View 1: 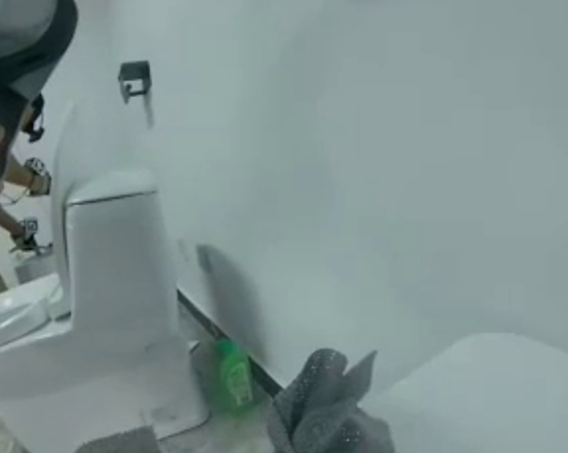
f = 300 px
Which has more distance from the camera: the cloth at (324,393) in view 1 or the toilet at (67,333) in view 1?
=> the toilet
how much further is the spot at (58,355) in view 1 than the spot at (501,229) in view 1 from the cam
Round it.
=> 10 inches
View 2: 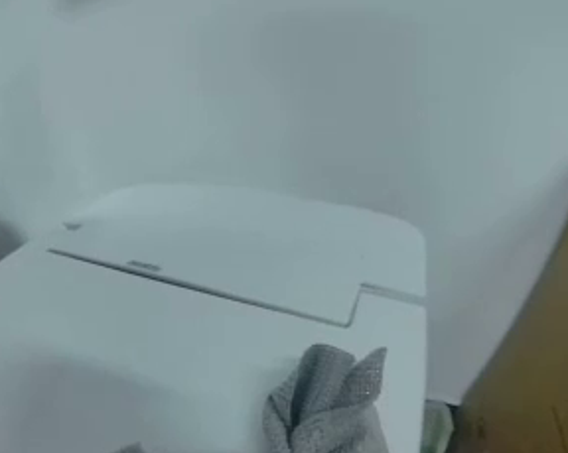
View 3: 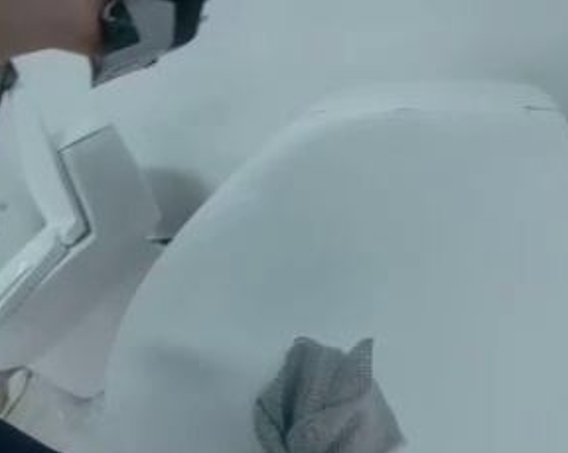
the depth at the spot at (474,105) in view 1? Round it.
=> 10 inches
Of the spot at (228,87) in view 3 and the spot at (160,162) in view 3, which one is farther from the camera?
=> the spot at (160,162) in view 3
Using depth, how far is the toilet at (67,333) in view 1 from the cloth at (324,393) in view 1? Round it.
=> 25 inches
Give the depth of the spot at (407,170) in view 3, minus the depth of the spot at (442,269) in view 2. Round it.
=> -6 inches
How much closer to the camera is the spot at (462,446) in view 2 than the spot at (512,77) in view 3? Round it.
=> 4 inches
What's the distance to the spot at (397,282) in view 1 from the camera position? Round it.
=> 15 inches
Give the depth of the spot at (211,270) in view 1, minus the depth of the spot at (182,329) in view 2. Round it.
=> 31 inches
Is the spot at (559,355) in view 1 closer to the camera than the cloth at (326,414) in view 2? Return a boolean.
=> false
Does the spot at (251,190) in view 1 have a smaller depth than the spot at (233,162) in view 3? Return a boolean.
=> true
